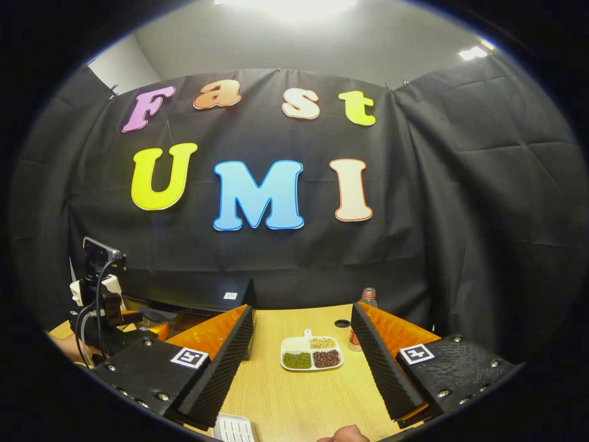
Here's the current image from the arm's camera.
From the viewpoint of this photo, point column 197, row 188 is 71.0 cm away.
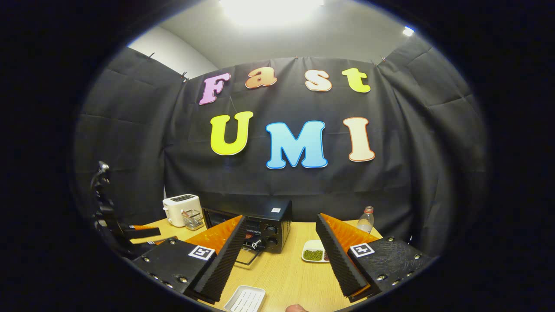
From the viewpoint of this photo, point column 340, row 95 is 76.1 cm away.
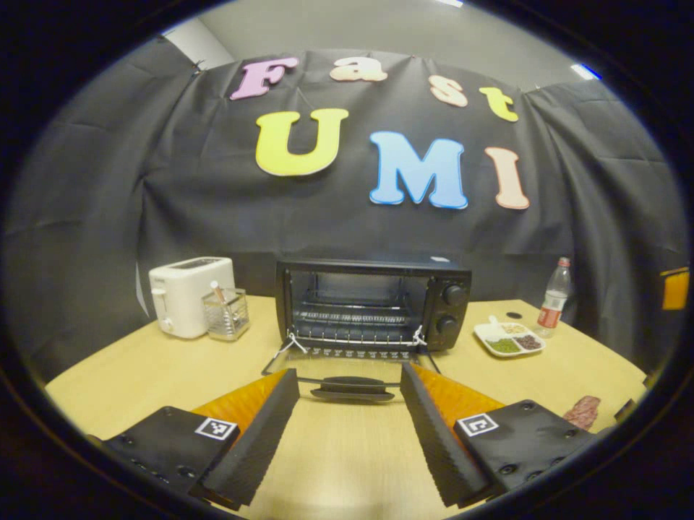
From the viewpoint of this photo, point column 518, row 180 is 74.4 cm away.
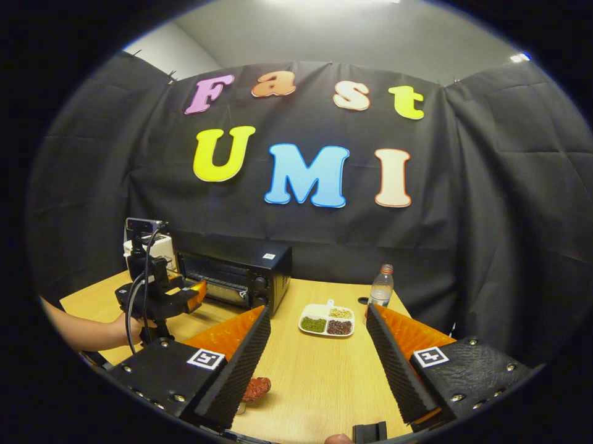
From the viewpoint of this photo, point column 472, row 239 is 59.1 cm away.
